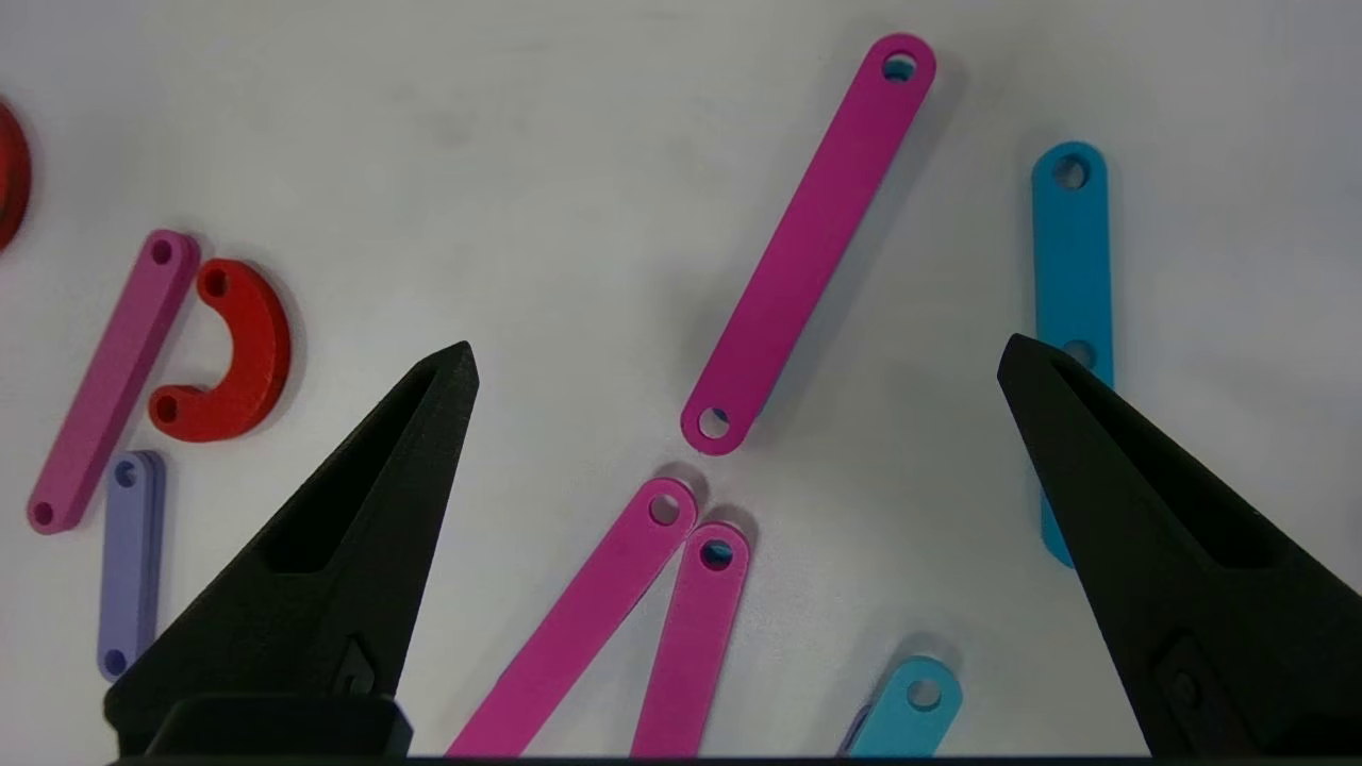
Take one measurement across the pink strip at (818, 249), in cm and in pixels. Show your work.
Actual size ≈ 2.1 cm
Edge pixels: (777, 228), (841, 261)
Size in the image = √((841 − 777)² + (261 − 228)²) = 72 px
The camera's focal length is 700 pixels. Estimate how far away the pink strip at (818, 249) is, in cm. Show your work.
Depth = focal length × actual size ÷ size in the image = 700 × 2.1 ÷ 72 = 20.4 cm
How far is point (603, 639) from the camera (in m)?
0.214
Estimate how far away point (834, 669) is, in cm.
21.1
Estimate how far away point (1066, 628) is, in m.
0.198
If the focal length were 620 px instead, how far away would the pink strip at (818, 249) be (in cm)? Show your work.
Depth = focal length × actual size ÷ size in the image = 620 × 2.1 ÷ 72 = 18.1 cm
